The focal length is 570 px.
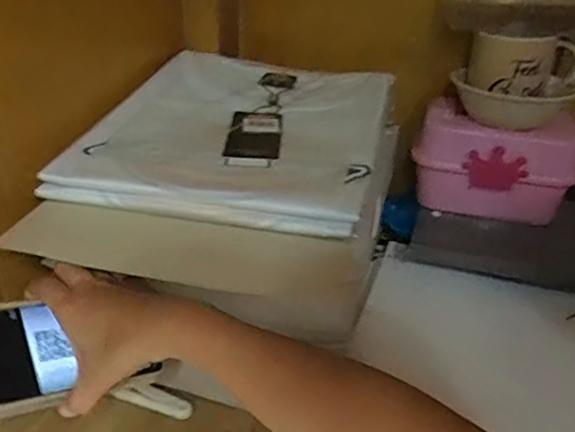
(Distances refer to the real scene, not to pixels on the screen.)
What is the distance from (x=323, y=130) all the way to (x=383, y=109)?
113 millimetres

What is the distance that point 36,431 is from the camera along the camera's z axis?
18.39 inches

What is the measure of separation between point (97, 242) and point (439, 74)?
1.620 ft

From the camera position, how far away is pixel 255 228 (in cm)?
42.7

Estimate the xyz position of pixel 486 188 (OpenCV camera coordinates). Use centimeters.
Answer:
(22.3, -3.1, 64.5)

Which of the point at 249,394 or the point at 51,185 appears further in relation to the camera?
the point at 51,185

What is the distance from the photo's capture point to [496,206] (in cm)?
65.1

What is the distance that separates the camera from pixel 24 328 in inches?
15.73

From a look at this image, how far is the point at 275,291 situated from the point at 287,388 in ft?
0.337

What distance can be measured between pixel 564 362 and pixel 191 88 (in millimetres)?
470

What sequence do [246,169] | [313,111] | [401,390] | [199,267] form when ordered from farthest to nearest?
[313,111]
[246,169]
[199,267]
[401,390]

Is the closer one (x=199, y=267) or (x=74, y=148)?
(x=199, y=267)

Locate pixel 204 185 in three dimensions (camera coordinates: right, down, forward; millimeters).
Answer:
(-65, -24, 452)

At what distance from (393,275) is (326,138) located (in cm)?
17.3

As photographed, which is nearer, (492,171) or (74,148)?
(74,148)

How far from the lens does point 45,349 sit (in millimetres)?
400

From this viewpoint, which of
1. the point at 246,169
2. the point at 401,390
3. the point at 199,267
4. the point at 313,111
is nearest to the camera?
the point at 401,390

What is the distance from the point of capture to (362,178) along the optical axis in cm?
47.0

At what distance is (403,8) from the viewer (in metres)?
0.769

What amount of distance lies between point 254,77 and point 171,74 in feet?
0.305

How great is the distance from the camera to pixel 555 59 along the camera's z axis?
66.1 cm

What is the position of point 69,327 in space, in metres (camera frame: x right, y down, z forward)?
(-0.144, 0.073, 0.378)

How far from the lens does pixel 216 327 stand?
1.130 feet
